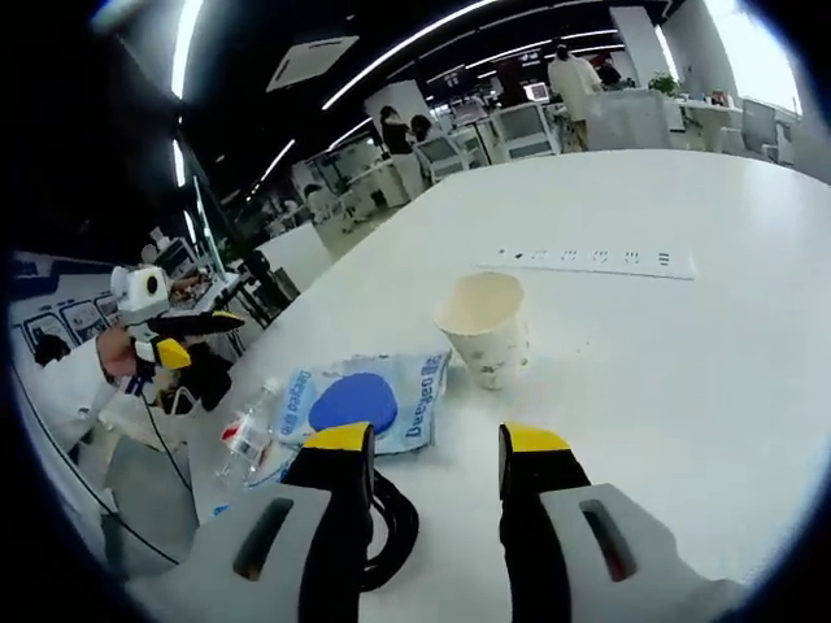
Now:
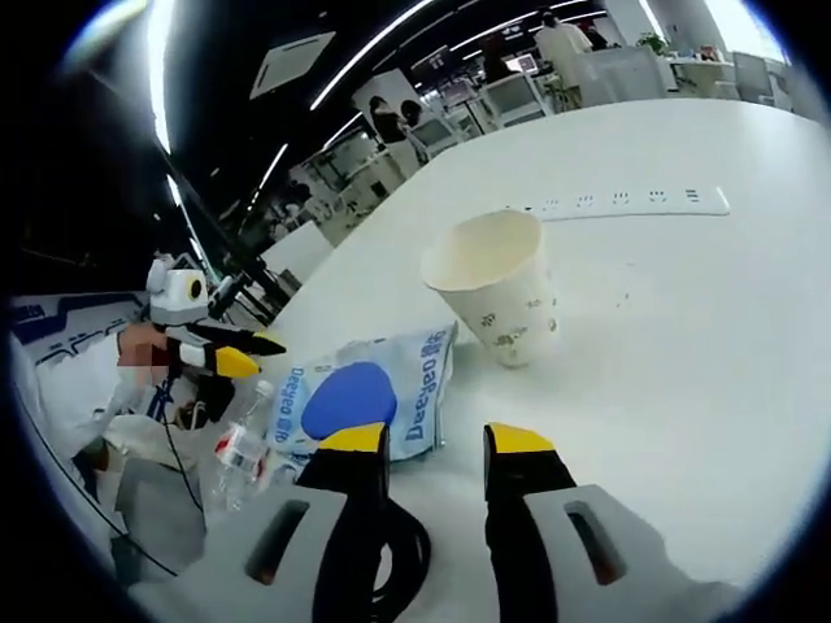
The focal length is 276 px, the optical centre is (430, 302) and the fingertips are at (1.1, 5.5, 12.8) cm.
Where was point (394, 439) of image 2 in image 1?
[392, 436]
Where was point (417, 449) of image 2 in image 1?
[415, 444]
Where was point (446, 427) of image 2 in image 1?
[439, 430]
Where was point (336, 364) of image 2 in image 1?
[343, 372]
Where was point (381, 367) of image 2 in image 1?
[384, 379]
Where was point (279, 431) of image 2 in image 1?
[286, 425]
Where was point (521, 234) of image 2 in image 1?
[509, 296]
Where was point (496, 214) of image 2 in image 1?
[493, 274]
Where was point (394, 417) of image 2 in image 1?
[394, 419]
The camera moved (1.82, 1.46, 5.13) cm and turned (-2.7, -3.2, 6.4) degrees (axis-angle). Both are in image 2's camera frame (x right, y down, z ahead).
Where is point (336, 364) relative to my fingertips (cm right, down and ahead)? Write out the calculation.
Match in image 1: (343, 372)
Lens distortion: small
Corrected for the turn = (343, 372) rotated by (2.7, 3.2, -6.4) degrees = (368, 366)
Disparity in x = 368 − 336 = 32 px
Pixels from centre = 368 − 430 = -62 px
Depth = (focal length × move right − pixels from centre × move ahead) / disparity = (276 × 1.82 − (-62) × 5.13) / 32 = (502.32 − (-318.06)) / 32 = 820.38 / 32 = 25.6 cm
Right of the camera ≈ -9.3 cm
Down from the camera ≈ 6.1 cm
Offset = (right, down, depth) − fingertips = (-9.3, 6.1, 25.6) − (1.1, 5.5, 12.8) = (-10.4, 0.6, 12.8) cm
Is that point where the fingertips would close? no
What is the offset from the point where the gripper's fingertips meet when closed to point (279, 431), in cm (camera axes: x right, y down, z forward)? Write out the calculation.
Match in image 1: (286, 425)
Lens distortion: too large to triangulate
Estimated depth ≈ 23.1 cm
Right of the camera ≈ -15.6 cm
Down from the camera ≈ 13.4 cm
Offset = (right, down, depth) − fingertips = (-15.6, 13.4, 23.1) − (1.1, 5.5, 12.8) = (-16.7, 7.9, 10.3) cm
Is that point where the fingertips would close? no
